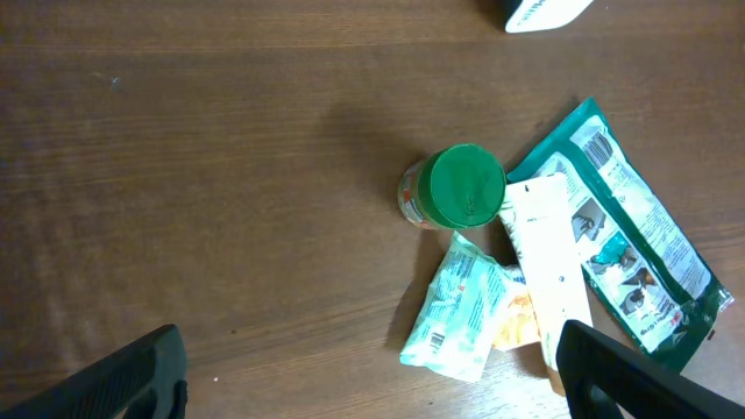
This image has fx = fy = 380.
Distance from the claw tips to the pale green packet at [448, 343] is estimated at 11in.
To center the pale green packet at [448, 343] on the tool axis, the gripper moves 3in to the right and 7in down.
